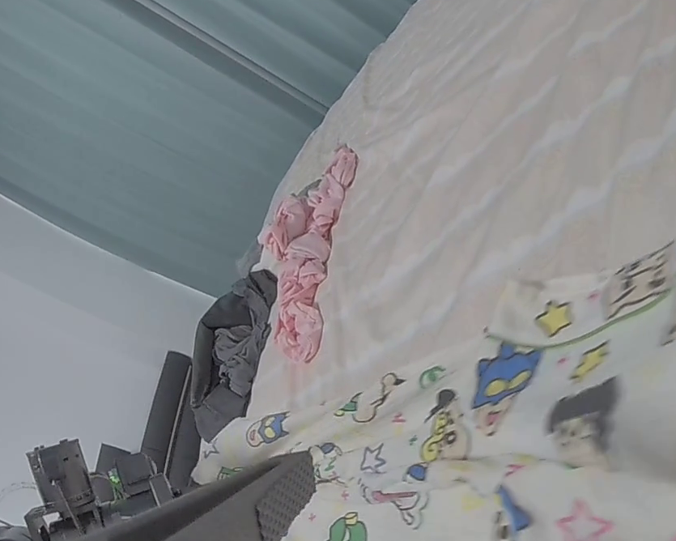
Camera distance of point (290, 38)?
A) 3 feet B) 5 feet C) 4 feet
B) 5 feet
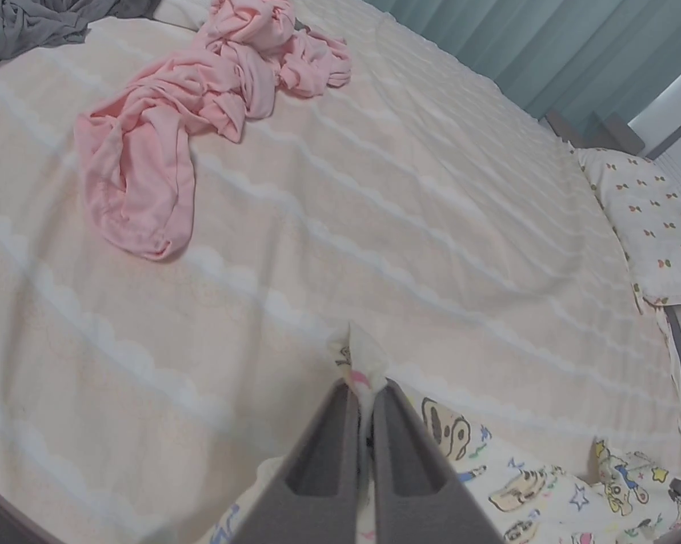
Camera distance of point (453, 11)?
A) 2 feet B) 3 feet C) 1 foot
B) 3 feet
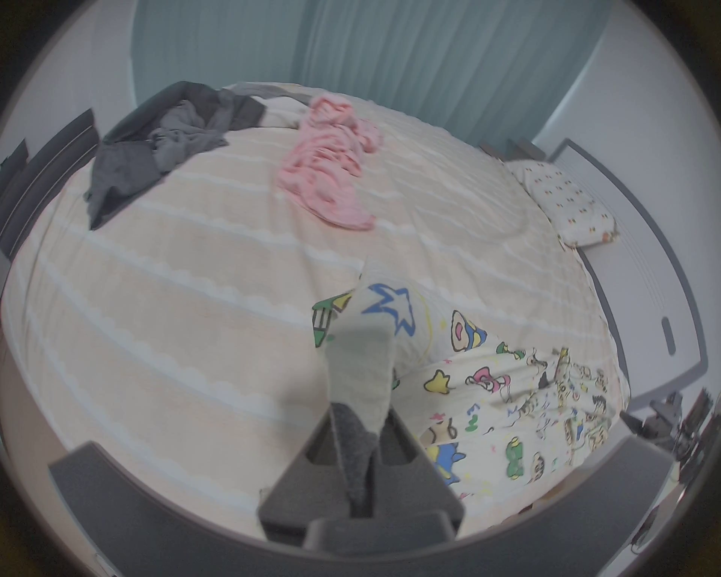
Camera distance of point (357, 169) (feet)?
1 foot.
